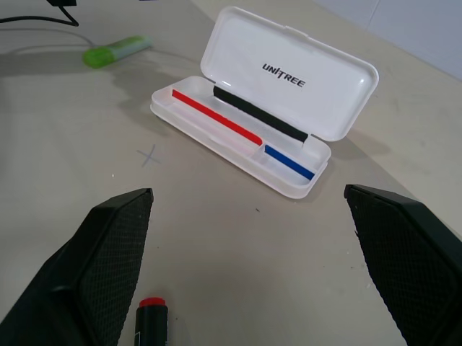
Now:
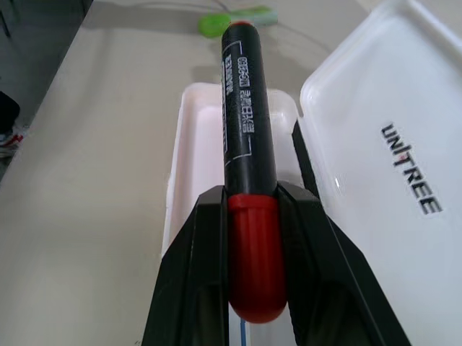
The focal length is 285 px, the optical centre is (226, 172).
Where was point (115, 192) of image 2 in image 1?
[41, 198]
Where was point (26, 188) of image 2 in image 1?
out of view
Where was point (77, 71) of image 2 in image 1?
out of view
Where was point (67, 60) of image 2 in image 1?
out of view
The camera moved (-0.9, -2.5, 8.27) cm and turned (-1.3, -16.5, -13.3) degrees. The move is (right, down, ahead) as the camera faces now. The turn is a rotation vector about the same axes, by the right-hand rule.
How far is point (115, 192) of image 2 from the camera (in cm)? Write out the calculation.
Same point in image 1: (41, 198)
Lens distortion: small
With the camera's turn undone = (41, 198) rotated by (1.3, 16.5, 13.3) degrees = (141, 160)
Parallax in y = 160 - 192 = -32 px
Pixels from centre = 160 - 172 = -12 px
Depth = (focal length × move down - pixels from centre × move ahead) / parallax = (285 × (-2.5) - (-12) × 8.27) / (-32) = (-712.5 - (-99.24)) / (-32) = -613.26 / (-32) = 19.2 cm
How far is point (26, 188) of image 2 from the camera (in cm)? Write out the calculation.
Same point in image 1: out of view, so can't triangulate
Estimated depth ≈ 18.2 cm
